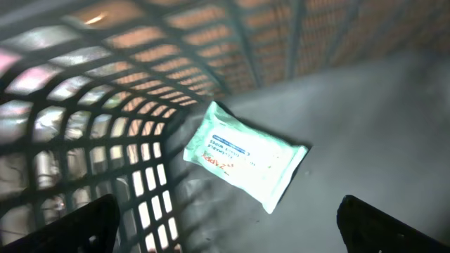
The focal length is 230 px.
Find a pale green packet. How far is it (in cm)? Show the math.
Location: (250, 158)
Opposite edges: (198, 128), (289, 181)
Apparent size = sqrt((289 - 198)^2 + (181 - 128)^2) = 105 px
True size ≈ 12.5 cm
Distance from the camera = focal length * true size / apparent size = 230 * 12.5 / 105 = 27.4 cm
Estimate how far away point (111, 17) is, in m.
0.11
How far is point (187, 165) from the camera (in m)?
0.31
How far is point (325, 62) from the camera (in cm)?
23.5
